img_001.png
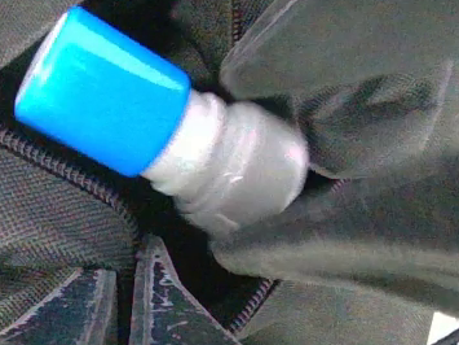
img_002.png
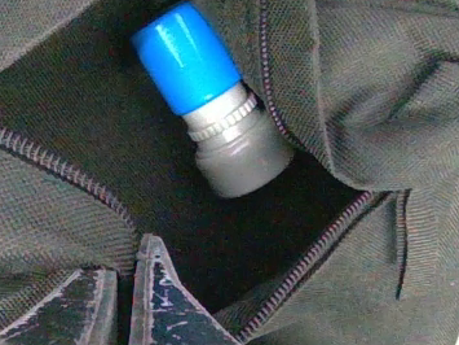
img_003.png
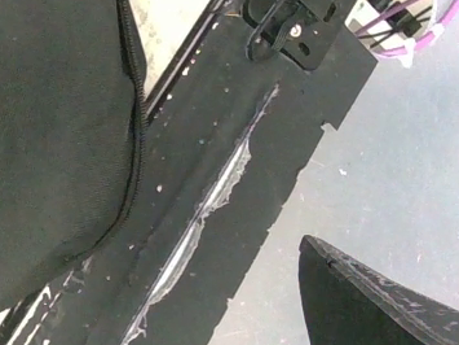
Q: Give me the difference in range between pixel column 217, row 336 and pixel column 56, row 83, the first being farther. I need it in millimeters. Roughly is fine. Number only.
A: 124
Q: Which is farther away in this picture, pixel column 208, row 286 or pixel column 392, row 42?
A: pixel column 392, row 42
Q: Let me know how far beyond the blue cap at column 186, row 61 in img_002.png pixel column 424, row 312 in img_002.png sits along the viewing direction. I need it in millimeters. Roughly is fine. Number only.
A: 51
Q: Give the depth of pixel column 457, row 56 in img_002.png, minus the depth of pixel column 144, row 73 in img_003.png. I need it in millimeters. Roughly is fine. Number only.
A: -118
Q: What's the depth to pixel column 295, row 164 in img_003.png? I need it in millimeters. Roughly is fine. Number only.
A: 408
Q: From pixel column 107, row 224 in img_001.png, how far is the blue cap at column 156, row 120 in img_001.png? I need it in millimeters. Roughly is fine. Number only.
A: 30
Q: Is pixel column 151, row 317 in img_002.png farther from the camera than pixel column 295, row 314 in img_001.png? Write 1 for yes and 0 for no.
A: 0
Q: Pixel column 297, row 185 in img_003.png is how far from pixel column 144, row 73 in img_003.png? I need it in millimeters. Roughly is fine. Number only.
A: 154
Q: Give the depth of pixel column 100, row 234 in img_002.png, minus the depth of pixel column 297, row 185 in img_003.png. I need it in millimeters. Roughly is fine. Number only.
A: -265
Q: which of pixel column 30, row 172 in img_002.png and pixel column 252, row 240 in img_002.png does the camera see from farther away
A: pixel column 252, row 240 in img_002.png
